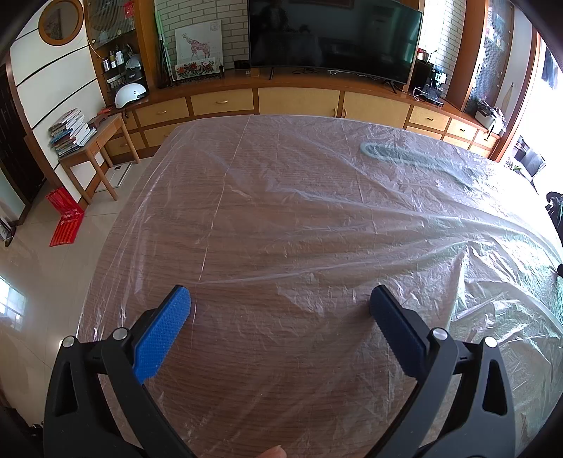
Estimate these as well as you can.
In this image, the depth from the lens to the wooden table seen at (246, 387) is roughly 8.0 cm.
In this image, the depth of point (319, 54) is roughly 112.7 cm.
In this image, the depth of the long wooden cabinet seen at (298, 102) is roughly 126.3 cm.
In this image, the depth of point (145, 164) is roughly 143.9 cm.
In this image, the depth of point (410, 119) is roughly 130.5 cm.
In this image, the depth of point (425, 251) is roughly 12.1 cm.
